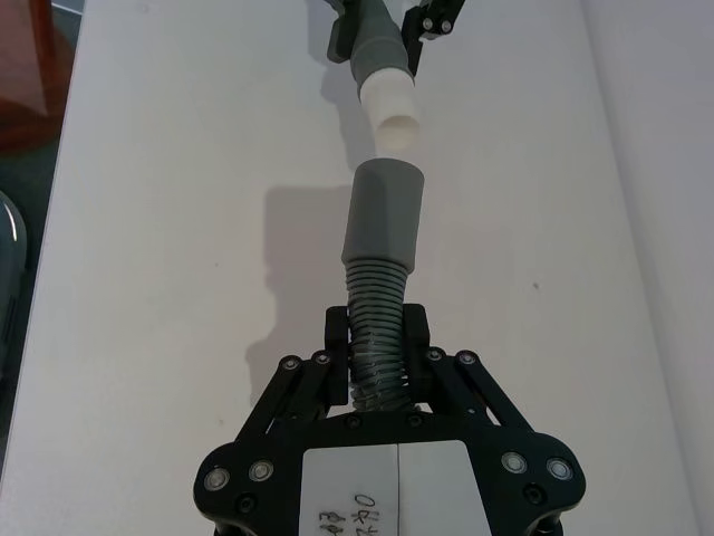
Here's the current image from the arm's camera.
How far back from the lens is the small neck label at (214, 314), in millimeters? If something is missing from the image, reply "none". none
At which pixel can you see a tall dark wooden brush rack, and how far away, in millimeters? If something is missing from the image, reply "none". none
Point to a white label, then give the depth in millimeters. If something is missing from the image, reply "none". (396, 491), 97mm
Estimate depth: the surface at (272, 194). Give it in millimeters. 249mm
